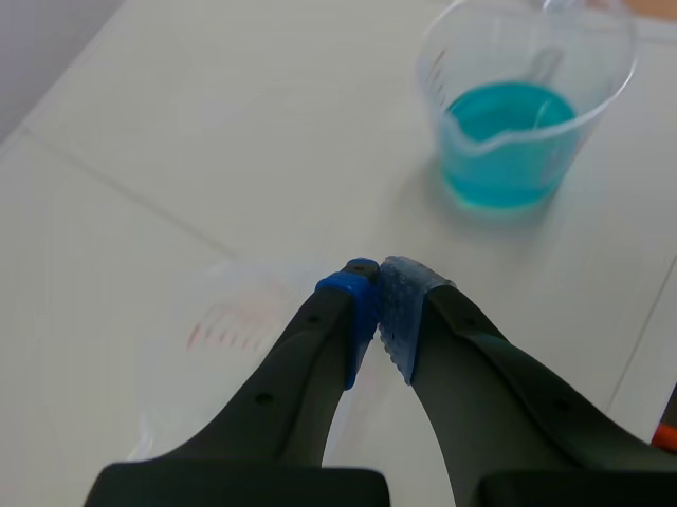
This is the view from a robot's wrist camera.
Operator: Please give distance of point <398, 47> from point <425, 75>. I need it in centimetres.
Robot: 12.4 cm
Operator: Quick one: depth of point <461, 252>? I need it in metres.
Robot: 0.242 m
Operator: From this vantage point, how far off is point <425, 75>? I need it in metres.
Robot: 0.207 m
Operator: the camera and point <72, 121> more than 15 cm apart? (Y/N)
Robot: Y
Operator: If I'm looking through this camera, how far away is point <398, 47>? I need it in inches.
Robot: 12.2 in
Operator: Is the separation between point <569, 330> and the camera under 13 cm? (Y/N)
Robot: N
